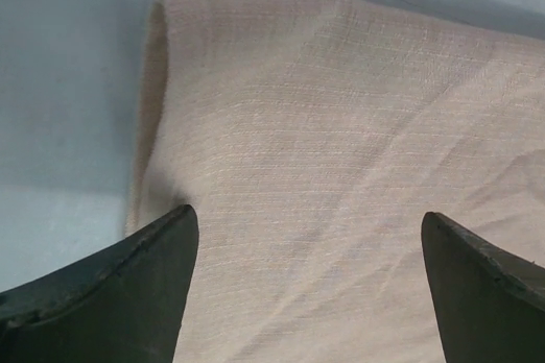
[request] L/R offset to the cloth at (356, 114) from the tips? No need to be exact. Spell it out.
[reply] right: two centimetres
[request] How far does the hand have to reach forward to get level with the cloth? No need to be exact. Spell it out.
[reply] three centimetres
